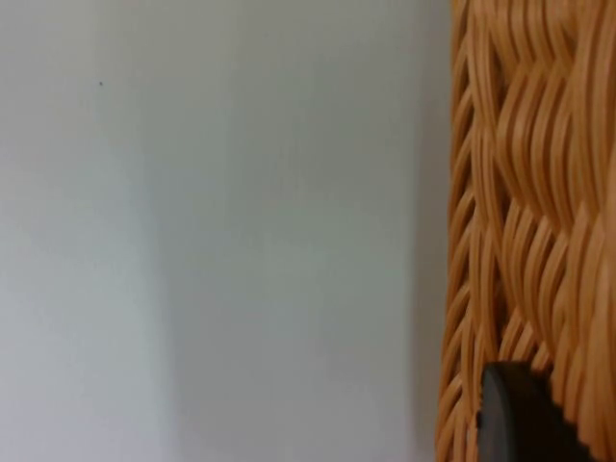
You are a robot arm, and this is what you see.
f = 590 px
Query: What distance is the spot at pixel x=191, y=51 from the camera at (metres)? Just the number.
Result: 0.201
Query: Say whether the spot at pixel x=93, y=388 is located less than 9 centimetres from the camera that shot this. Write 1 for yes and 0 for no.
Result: 0
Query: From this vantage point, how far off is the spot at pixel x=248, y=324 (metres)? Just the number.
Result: 0.230
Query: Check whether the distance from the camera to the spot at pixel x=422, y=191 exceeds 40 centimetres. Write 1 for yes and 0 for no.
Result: 0
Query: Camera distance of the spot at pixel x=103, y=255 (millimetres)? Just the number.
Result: 207
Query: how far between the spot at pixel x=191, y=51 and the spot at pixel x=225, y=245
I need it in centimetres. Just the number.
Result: 6.9
